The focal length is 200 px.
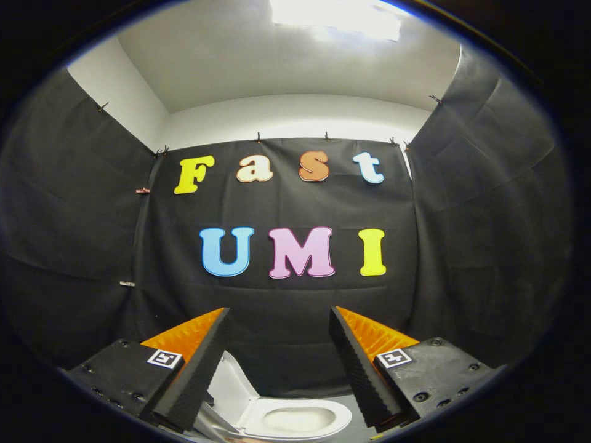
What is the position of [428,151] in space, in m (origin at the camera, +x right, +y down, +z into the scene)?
(0.976, -0.593, 1.161)

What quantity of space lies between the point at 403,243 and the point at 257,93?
2520 millimetres

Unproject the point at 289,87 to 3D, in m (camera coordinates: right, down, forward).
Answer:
(-0.040, -1.938, 2.006)

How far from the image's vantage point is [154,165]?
1.309 m

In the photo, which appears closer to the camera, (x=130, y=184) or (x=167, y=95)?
(x=130, y=184)

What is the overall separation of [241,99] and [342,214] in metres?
2.176

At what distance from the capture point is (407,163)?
4.713ft

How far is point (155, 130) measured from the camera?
1.847 m

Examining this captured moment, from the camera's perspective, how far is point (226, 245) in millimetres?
1018

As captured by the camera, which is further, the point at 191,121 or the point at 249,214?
the point at 191,121

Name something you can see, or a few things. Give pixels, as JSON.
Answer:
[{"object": "bright white light panel", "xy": [337, 15]}, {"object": "small square black-and-white marker tag", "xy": [164, 359]}]

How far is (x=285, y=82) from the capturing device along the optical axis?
6.306 ft

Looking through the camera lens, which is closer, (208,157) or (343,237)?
(343,237)

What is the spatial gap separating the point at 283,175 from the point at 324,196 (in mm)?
313

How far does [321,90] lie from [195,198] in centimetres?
218.6

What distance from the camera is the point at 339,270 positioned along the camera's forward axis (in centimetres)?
99.0

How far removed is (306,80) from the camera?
190.5cm

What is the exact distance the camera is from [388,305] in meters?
0.917
